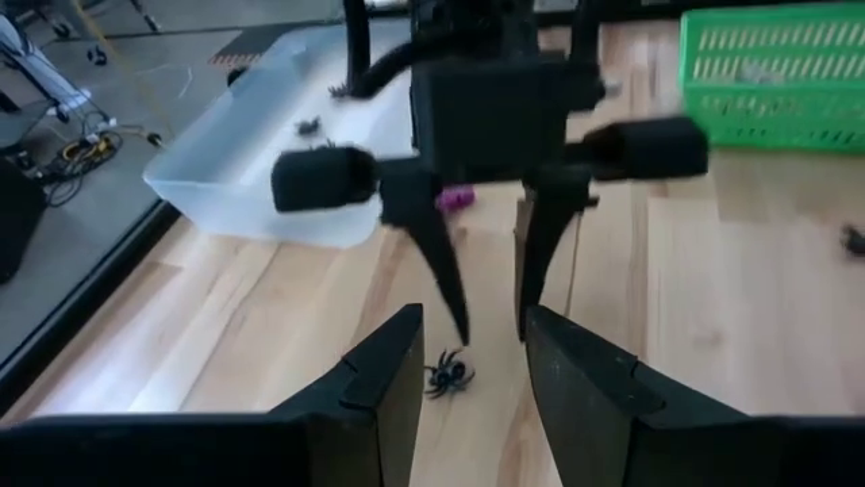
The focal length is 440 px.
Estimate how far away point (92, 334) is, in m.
0.332
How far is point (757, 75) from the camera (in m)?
0.351
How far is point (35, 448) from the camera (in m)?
0.035
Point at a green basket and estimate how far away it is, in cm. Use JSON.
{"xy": [773, 58], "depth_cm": 35.2}
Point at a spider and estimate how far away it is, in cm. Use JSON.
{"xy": [449, 378], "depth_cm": 25.0}
